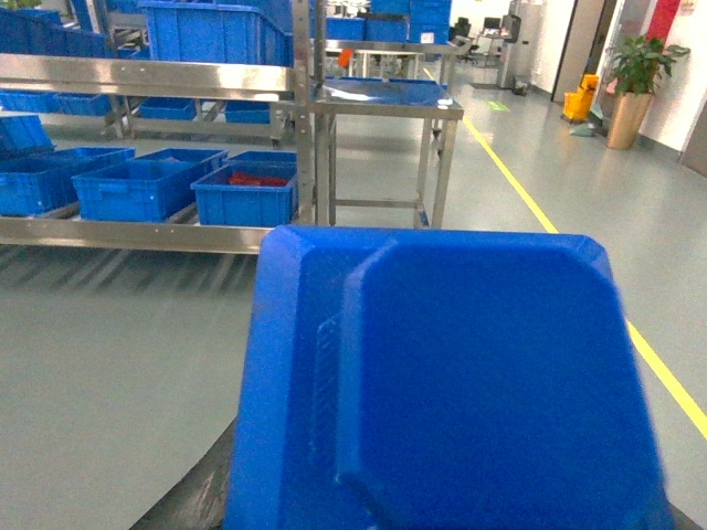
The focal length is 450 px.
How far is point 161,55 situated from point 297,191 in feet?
2.125

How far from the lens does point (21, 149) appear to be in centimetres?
218.2

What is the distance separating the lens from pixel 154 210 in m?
1.662

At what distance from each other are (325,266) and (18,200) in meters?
2.108

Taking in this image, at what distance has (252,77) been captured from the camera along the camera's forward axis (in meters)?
1.356

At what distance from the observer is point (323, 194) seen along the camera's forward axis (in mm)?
1779

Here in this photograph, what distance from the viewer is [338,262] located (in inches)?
2.82

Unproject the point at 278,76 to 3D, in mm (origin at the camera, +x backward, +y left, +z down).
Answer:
(-1356, 259, -610)

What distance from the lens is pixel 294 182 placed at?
1.718 m

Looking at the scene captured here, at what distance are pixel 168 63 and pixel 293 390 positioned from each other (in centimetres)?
154.8

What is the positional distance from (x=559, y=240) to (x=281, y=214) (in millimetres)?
1621

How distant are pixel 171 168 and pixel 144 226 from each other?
47.8 centimetres

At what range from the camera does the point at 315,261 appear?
0.233 ft

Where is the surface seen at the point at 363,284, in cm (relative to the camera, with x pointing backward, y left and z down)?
(-6.1, 0.0, 0.1)

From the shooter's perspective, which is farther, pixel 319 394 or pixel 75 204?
pixel 75 204

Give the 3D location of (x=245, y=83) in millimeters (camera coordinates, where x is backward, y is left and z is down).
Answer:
(-1362, 362, -593)

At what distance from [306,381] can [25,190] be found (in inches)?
81.79

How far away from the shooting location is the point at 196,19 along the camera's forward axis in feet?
4.261

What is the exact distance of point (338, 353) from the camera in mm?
63
